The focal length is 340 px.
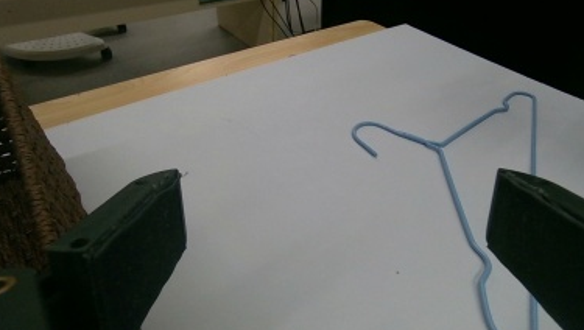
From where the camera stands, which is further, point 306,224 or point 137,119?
point 137,119

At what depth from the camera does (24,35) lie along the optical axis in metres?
1.116

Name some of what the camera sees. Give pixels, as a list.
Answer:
- hanger [438,143]

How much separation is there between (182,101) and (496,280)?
14.92 inches

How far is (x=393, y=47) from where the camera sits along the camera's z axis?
1.879 feet

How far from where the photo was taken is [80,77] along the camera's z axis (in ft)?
5.049

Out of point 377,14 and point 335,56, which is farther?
point 377,14

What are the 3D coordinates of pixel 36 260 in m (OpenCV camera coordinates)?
(-0.187, 0.070, 0.250)

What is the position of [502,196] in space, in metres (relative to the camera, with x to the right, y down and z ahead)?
(0.055, 0.008, 0.087)

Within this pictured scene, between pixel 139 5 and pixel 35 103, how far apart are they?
595mm

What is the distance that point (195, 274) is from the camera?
25.6cm

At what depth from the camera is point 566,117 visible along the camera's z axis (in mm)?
437

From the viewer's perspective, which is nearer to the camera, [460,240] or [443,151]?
[460,240]

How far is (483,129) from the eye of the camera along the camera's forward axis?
1.341 feet

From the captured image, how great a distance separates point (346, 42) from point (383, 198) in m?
0.353

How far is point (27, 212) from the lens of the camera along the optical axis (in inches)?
11.17

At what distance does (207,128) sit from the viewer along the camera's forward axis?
38.6cm

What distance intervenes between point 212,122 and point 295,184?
135 mm
